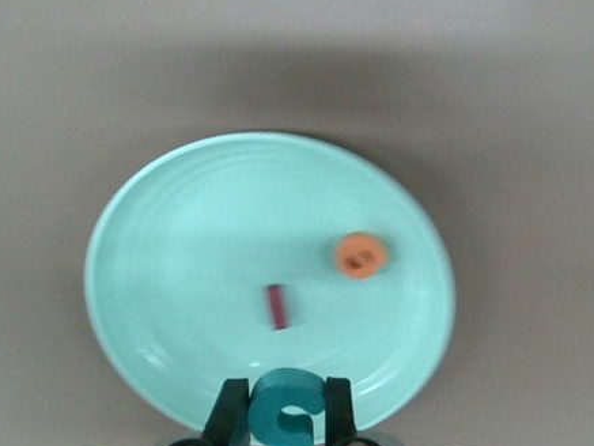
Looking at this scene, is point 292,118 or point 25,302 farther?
point 25,302

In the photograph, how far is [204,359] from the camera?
12.89 inches

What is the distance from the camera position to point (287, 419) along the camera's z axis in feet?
0.49

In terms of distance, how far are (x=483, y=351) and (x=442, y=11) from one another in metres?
0.20

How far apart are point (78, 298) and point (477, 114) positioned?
25.4 centimetres

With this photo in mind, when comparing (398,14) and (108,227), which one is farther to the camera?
(108,227)

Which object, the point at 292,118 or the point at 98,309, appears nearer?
the point at 292,118

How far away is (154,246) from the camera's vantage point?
29.8 centimetres

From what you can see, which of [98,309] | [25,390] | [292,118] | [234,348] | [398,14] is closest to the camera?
[398,14]

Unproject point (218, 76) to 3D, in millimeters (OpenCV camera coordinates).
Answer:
(-39, -73, 264)

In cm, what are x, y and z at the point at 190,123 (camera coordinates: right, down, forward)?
(-5.5, -5.2, 27.5)

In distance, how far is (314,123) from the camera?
27.0cm

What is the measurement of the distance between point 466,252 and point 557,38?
0.12m

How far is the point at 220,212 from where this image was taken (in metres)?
0.29

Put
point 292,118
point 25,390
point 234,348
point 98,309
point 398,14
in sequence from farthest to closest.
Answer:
point 25,390
point 234,348
point 98,309
point 292,118
point 398,14

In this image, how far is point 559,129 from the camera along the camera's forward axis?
25.9 cm

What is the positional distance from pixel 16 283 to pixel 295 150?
0.20 metres

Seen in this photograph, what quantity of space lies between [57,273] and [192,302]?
0.274 feet

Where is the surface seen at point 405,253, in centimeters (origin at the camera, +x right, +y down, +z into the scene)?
(5.9, 1.6, 28.3)

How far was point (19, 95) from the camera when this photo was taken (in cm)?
27.7

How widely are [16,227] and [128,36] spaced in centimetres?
13.3

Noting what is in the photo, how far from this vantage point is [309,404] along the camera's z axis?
146 mm

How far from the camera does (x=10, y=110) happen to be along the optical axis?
28.1cm
